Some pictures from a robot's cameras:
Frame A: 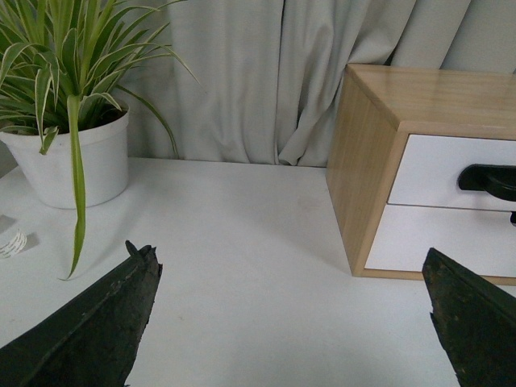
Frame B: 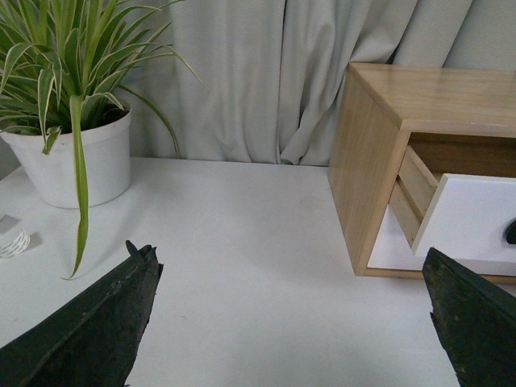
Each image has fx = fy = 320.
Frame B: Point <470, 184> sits 23.0 cm from the camera.
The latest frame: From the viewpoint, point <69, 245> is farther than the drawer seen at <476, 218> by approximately 17.4 cm.
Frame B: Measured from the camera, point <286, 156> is 63.3 cm away.
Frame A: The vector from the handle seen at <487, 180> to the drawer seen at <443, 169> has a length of 3.9 cm.
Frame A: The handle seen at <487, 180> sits 30.3 cm from the camera.
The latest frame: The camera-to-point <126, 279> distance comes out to 7.9 cm.
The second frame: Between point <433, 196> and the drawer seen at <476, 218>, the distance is 3.4 cm.
